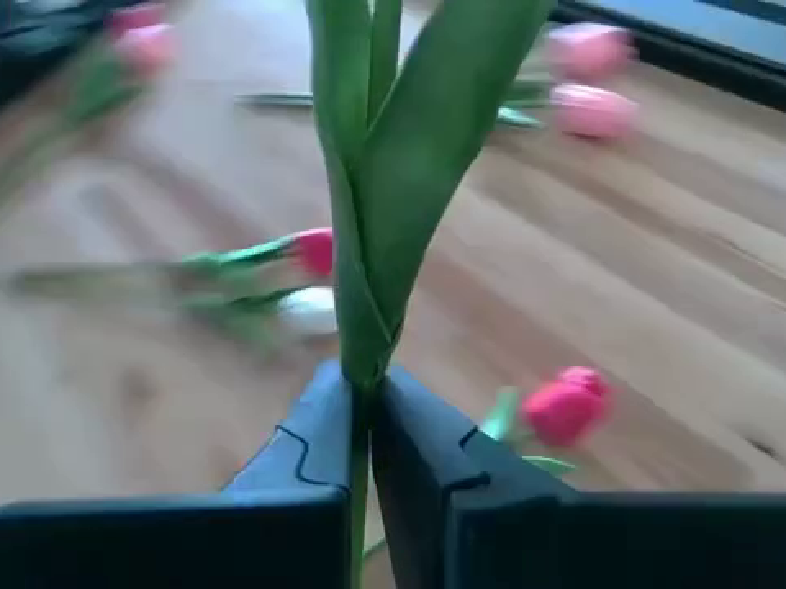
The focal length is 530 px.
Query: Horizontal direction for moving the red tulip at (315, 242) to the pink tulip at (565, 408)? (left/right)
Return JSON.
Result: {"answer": "right"}
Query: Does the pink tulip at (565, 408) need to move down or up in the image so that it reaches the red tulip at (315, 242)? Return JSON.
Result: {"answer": "up"}
